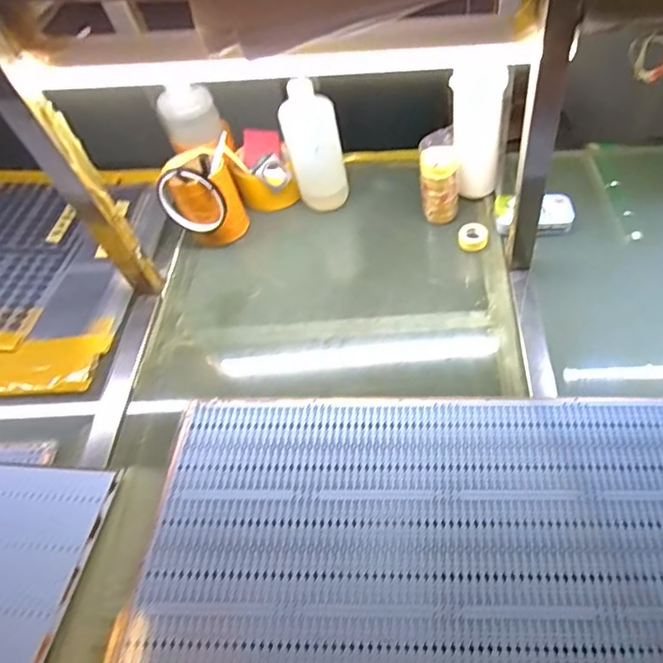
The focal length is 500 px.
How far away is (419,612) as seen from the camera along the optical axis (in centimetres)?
41.8

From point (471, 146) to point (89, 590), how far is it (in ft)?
2.263

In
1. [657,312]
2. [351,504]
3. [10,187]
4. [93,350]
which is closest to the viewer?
[351,504]

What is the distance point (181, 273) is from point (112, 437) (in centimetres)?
25.6

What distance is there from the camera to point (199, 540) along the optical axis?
1.653ft

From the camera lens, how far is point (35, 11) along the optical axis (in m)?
0.555

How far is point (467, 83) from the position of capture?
65.6cm

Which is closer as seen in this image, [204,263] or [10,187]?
[204,263]

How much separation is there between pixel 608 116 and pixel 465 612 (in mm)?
1523

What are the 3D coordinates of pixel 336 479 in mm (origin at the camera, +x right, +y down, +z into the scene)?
(9, 156, 516)

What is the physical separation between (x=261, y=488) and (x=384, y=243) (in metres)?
0.413

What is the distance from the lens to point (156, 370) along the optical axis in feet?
2.161

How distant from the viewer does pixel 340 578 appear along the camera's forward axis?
45.3cm

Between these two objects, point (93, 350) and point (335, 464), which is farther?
point (93, 350)

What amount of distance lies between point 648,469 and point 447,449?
0.692ft

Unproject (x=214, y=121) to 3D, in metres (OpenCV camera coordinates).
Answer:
(-0.154, -0.296, 0.807)

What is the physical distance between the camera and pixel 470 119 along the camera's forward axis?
68.2cm

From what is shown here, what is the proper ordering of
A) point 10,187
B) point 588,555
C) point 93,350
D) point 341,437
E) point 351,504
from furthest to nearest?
point 10,187, point 93,350, point 341,437, point 351,504, point 588,555

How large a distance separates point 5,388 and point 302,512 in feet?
1.299

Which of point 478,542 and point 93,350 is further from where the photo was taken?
point 93,350

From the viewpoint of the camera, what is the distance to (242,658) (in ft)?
1.406

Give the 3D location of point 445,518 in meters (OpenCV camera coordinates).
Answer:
(0.115, 0.187, 0.464)

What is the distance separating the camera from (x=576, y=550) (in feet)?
1.369
